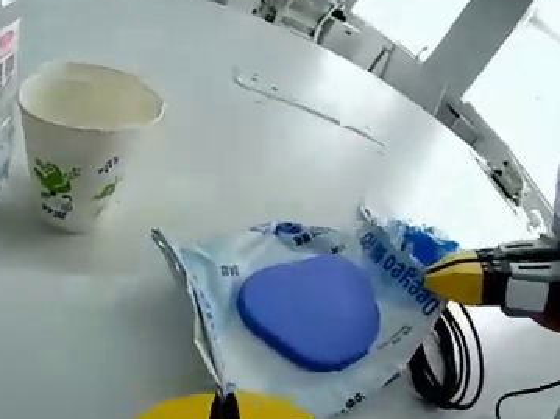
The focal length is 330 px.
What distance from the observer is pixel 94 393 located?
0.381ft

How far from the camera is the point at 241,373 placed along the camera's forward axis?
5.68 inches

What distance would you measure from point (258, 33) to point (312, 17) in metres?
2.692

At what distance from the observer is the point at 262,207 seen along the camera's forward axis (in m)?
0.269

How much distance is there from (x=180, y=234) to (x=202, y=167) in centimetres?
7.7

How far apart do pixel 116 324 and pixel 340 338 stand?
13.1 cm

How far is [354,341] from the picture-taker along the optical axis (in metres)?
0.192

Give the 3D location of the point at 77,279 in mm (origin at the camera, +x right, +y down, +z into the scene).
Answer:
(-107, 36, 149)

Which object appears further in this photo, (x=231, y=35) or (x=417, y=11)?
(x=417, y=11)

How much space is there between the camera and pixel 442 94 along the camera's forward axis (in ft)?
5.177

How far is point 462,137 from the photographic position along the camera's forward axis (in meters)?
2.292

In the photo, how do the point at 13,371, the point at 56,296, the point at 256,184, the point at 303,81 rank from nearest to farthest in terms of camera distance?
the point at 13,371 < the point at 56,296 < the point at 256,184 < the point at 303,81

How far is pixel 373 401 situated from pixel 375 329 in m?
0.052

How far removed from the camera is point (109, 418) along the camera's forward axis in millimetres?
112

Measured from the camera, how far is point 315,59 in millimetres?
786

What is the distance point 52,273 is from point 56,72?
111 mm

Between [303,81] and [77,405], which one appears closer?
[77,405]

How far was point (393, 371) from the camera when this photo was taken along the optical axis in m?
0.191

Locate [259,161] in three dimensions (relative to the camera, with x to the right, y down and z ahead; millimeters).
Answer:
(-19, -47, 315)

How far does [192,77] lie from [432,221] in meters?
0.391

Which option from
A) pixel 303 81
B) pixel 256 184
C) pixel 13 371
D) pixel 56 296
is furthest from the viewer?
pixel 303 81

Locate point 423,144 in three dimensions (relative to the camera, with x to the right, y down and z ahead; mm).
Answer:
(375, -175, 788)

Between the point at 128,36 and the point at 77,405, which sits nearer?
the point at 77,405
